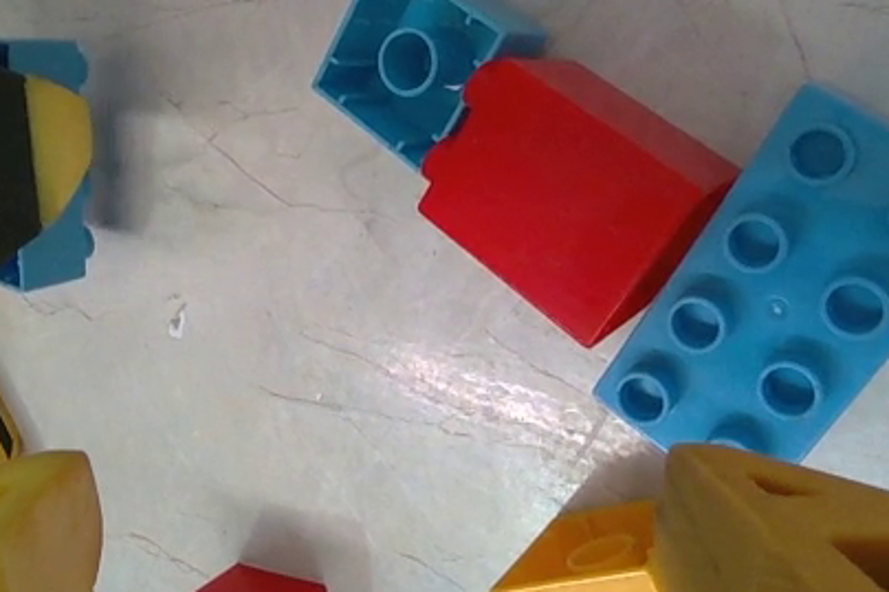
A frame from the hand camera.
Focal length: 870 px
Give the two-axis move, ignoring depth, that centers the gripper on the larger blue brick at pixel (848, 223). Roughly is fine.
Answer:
Translate 70 millimetres to the right and 10 millimetres up.
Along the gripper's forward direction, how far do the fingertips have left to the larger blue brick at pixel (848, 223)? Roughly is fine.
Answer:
It's 42 millimetres.
